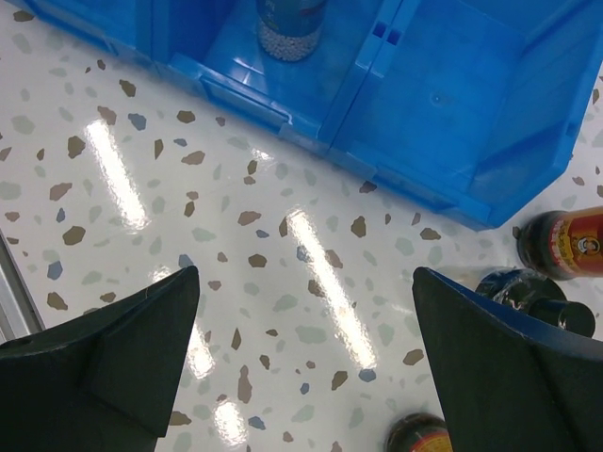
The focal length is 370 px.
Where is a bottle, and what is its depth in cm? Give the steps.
Pixel: (560, 242)
Endpoints: (558, 211), (564, 279)
Size in the image = √((564 - 558)² + (279 - 211)²) = 68 px
Physical size ≈ 6.0 cm
Depth = focal length · physical size / size in the image = 370 · 6.0 / 68 = 32.6 cm
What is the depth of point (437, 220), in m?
0.353
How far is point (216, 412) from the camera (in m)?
0.310
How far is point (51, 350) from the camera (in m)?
0.069
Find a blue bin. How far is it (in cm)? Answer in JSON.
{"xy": [464, 120], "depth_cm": 36.5}
